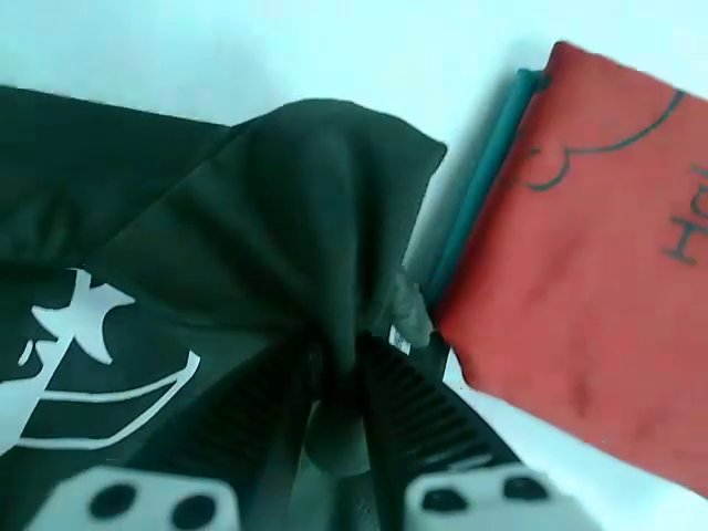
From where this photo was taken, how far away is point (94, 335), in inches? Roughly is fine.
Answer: Point (94, 335) sits about 8 inches away.
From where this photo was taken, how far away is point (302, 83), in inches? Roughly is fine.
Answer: Point (302, 83) sits about 8 inches away.
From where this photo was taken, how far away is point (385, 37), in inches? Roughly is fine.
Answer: Point (385, 37) sits about 9 inches away.
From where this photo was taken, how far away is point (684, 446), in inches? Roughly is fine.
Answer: Point (684, 446) sits about 8 inches away.
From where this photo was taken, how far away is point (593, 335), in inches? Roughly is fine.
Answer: Point (593, 335) sits about 8 inches away.
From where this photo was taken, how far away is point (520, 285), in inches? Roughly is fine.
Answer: Point (520, 285) sits about 7 inches away.
